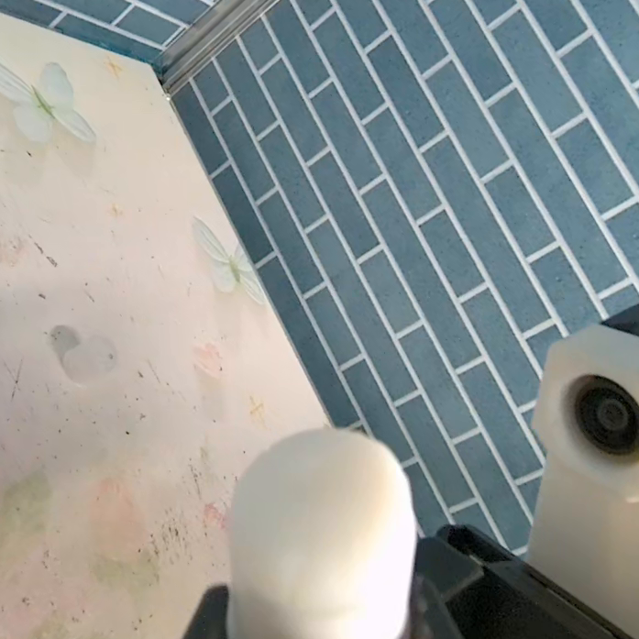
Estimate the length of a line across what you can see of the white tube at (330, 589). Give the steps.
Physical size ≈ 2.1 cm
Edge pixels: (230, 587), (409, 592)
Size in pixels = sqrt((409 - 230)^2 + (592 - 587)^2) = 179 px
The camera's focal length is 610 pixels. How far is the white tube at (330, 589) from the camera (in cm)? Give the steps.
Depth = focal length * physical size / size in pixels = 610 * 2.1 / 179 = 7.2 cm
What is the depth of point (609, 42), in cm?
60.4
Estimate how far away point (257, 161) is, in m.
0.766
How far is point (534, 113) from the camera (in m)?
0.633
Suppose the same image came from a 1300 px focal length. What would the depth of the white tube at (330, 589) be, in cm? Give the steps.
Depth = focal length * physical size / size in pixels = 1300 * 2.1 / 179 = 15.3 cm
